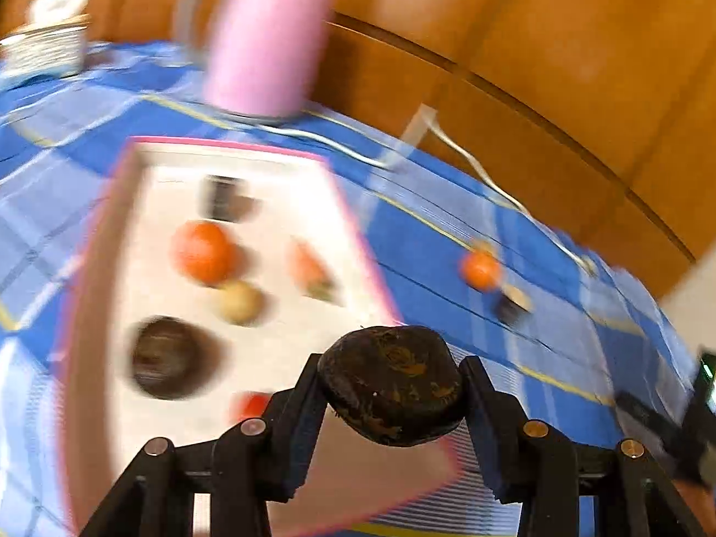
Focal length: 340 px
The estimated width of the dark round fruit at x=394, y=385 is 4.2 centimeters.
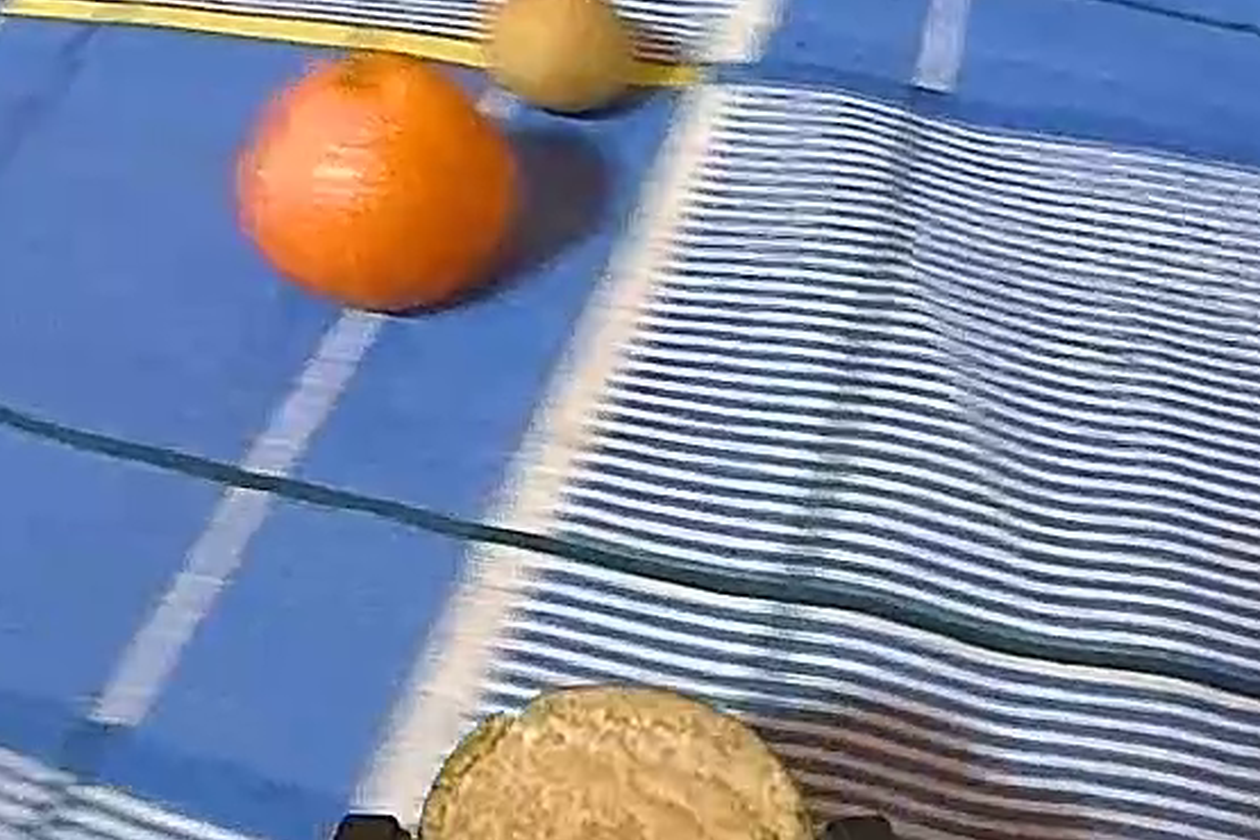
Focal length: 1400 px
The estimated width of the small orange at x=368, y=182 is 4.1 centimeters.
